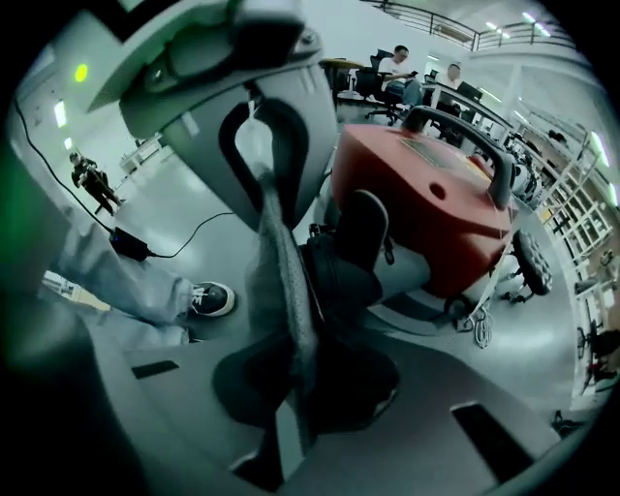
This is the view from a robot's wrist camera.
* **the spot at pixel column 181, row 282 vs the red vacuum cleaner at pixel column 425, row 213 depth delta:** 335 millimetres.
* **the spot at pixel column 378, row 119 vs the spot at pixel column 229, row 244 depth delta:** 1118 millimetres.
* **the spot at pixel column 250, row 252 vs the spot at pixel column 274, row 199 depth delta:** 461 millimetres.
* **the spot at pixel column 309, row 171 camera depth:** 103 millimetres.
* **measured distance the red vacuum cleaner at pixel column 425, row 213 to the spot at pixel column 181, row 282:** 628 millimetres.
